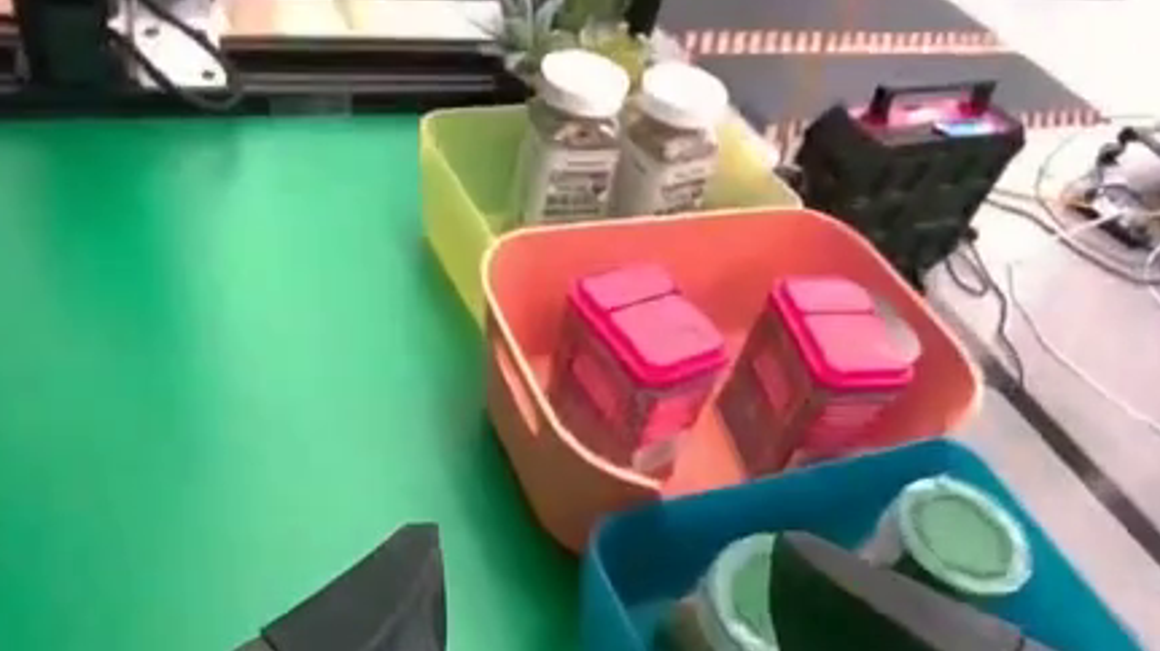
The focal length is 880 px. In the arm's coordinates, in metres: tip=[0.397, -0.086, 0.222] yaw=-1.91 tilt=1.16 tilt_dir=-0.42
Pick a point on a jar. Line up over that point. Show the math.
Jar: at (569, 151)
Going straight down, the gripper lands: below the image
Offset right in the image ~ 0.029 m
Offset up in the image ~ 0.360 m
Image right, in the arm's axes = (cos(yaw), sin(yaw)) = (cos(-1.91), sin(-1.91)) = (-0.333, -0.943)
Image up, in the arm's axes = (-sin(yaw), cos(yaw)) = (0.943, -0.333)
Move = offset right * image right + offset up * image up = 0.029 * (-0.333, -0.943) + 0.360 * (0.943, -0.333) = (0.330, -0.147) m
Goal = tip + move = (0.397, -0.086) + (0.330, -0.147) = (0.727, -0.233) m
Distance to move = sqrt(0.330**2 + (-0.147)**2) = 0.361 m
Lined up before the move (within 0.02 m)? 0.361 >= 0.02, so no
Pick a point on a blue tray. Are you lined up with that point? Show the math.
Blue tray: at (652, 568)
Going straight down, the gripper lands: below the image
Offset right in the image ~ 0.069 m
Offset up in the image ~ 0.138 m
Image right, in the arm's axes = (cos(yaw), sin(yaw)) = (cos(-1.91), sin(-1.91)) = (-0.333, -0.943)
Image up, in the arm's axes = (-sin(yaw), cos(yaw)) = (0.943, -0.333)
Move = offset right * image right + offset up * image up = 0.069 * (-0.333, -0.943) + 0.138 * (0.943, -0.333) = (0.107, -0.111) m
Goal = tip + move = (0.397, -0.086) + (0.107, -0.111) = (0.504, -0.197) m
Distance to move = sqrt(0.107**2 + (-0.111)**2) = 0.154 m
Lined up (within 0.02 m)? 0.154 >= 0.02, so no
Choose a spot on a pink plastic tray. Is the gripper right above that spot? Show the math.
Pink plastic tray: at (725, 251)
Going straight down, the gripper lands: below the image
Offset right in the image ~ 0.112 m
Offset up in the image ~ 0.309 m
Image right, in the arm's axes = (cos(yaw), sin(yaw)) = (cos(-1.91), sin(-1.91)) = (-0.333, -0.943)
Image up, in the arm's axes = (-sin(yaw), cos(yaw)) = (0.943, -0.333)
Move = offset right * image right + offset up * image up = 0.112 * (-0.333, -0.943) + 0.309 * (0.943, -0.333) = (0.254, -0.209) m
Goal = tip + move = (0.397, -0.086) + (0.254, -0.209) = (0.651, -0.295) m
Distance to move = sqrt(0.254**2 + (-0.209)**2) = 0.329 m
Lined up (within 0.02 m)? 0.329 >= 0.02, so no
